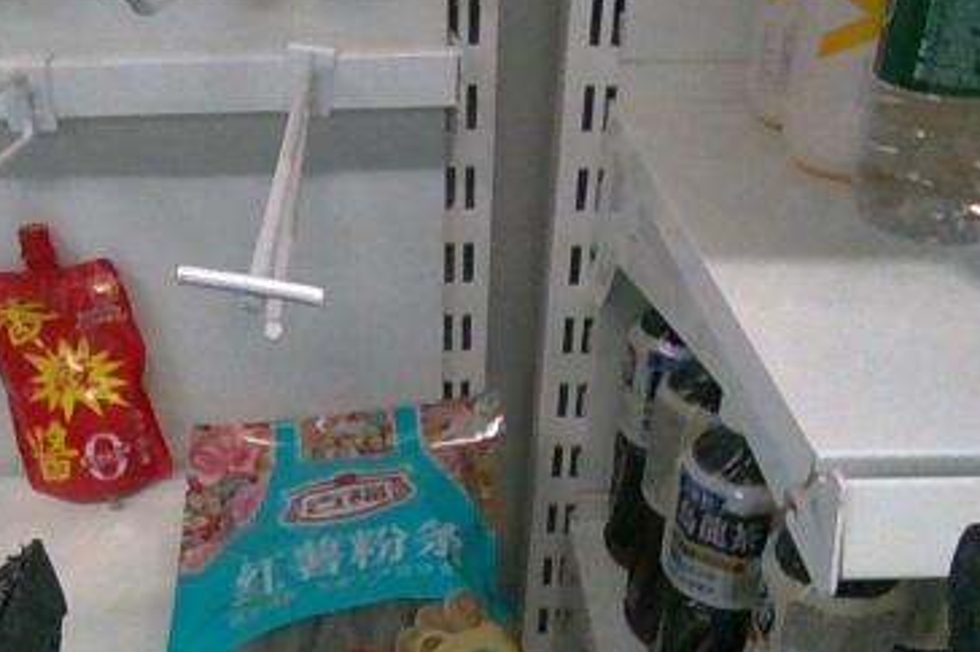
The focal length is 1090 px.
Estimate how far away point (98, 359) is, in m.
0.66
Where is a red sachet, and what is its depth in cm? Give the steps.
Position in the image: (57, 321)
Endpoints: (26, 226), (114, 498)
Apparent span = √((114 − 26)² + (498 − 226)²) = 286 px
Physical span ≈ 17.9 cm
Depth = focal length × physical span / apparent span = 1090 × 17.9 / 286 = 68.2 cm
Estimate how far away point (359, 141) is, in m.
0.62
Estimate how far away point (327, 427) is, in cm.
70.0
